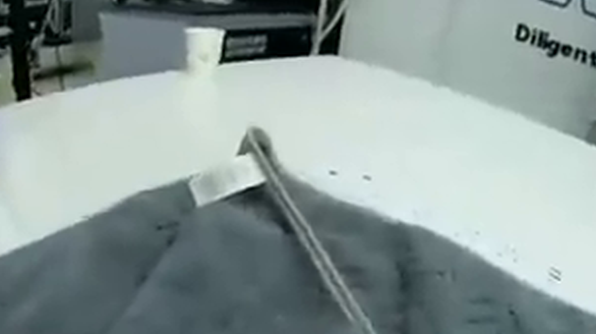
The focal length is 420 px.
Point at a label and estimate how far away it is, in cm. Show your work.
Pixel: (229, 181)
Endpoints: (191, 195), (256, 167)
Apparent span = √((256 - 191)² + (195 - 167)²) = 71 px
Actual span ≈ 5.2 cm
Distance from the camera = focal length × actual span / apparent span = 420 × 5.2 / 71 = 30.8 cm
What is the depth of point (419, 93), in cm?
81.5
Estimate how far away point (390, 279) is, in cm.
25.3
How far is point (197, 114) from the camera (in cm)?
53.7
